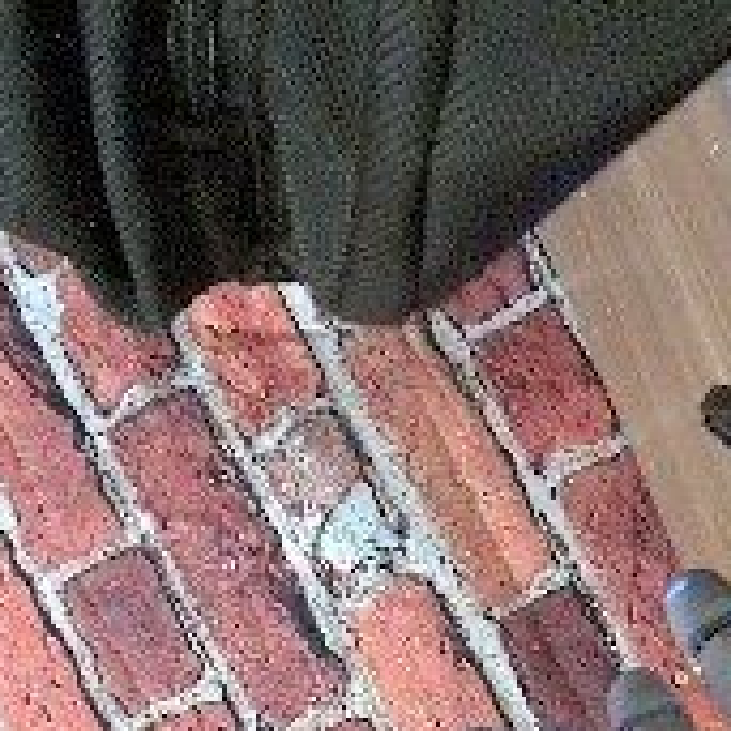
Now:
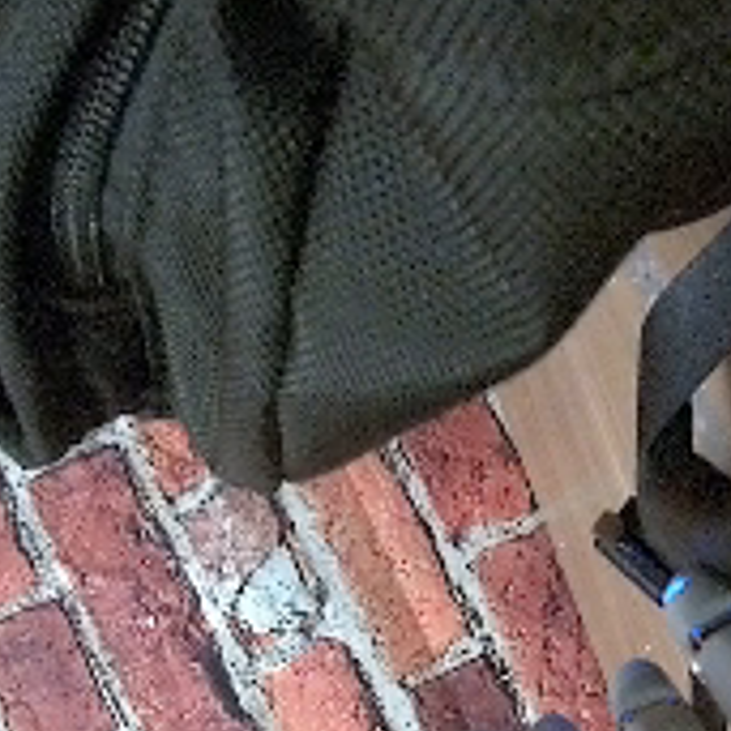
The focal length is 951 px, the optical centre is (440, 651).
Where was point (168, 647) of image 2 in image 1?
[252, 589]
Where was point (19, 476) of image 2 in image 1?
[98, 425]
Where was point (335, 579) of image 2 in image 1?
[416, 512]
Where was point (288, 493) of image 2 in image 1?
[365, 427]
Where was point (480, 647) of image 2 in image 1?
[566, 575]
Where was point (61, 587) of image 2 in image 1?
[145, 533]
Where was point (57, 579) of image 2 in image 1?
[140, 525]
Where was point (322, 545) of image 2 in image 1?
[402, 477]
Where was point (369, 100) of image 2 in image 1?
out of view
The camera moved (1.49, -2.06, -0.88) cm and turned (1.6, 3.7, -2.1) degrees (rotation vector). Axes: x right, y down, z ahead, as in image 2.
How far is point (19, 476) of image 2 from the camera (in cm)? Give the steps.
Same point in image 1: (98, 425)
Lens distortion: small, but non-square pixels can throw off triangulation
Depth ~ 55.7 cm
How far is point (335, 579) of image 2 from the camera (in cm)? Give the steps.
Same point in image 1: (416, 512)
Lens distortion: small, but non-square pixels can throw off triangulation
Depth ~ 55.9 cm
